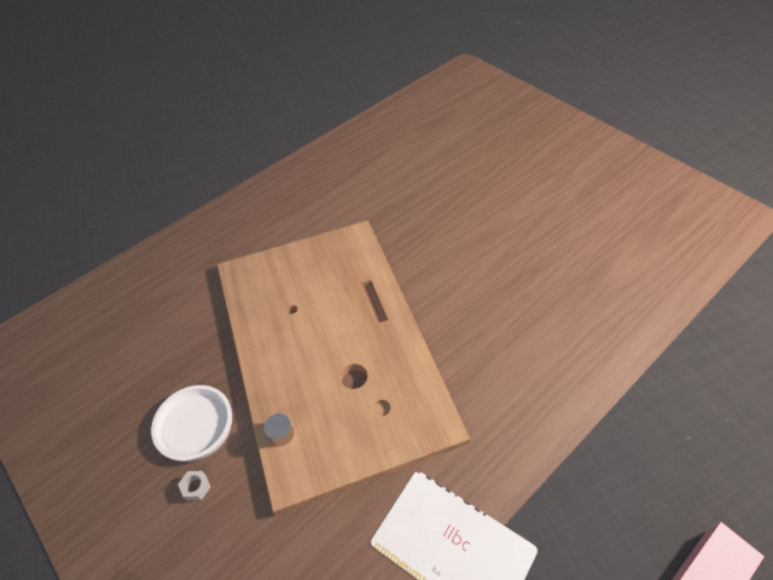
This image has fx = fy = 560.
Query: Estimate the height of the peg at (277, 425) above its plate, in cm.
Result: 1.3cm
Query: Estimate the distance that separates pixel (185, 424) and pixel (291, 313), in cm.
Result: 11.2cm
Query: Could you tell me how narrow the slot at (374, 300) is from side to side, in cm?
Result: 0.8cm
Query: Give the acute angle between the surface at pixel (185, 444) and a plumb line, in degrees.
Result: 90°
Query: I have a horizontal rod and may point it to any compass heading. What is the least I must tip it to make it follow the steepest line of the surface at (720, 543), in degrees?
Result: 0°
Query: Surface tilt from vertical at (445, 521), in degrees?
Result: 90°
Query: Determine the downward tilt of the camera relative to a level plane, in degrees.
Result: 53°
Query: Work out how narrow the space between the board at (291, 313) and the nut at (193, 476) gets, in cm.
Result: 3.6cm
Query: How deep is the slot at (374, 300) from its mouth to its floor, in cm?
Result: 0.6cm
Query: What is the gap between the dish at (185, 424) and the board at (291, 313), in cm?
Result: 1.2cm
